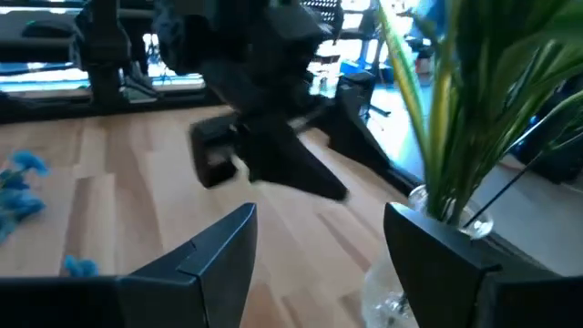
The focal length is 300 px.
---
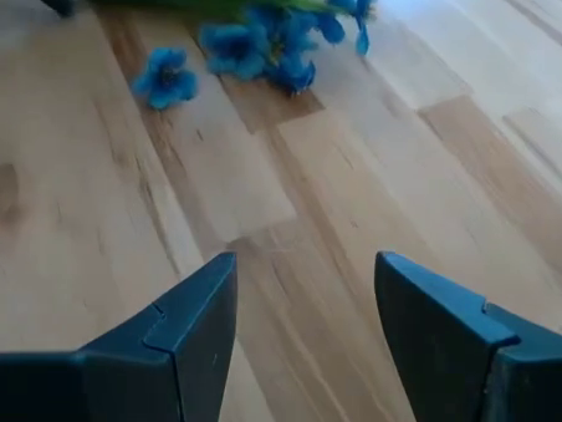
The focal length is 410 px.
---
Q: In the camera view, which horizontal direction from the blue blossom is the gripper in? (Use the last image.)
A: right
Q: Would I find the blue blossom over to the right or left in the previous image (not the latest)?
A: left
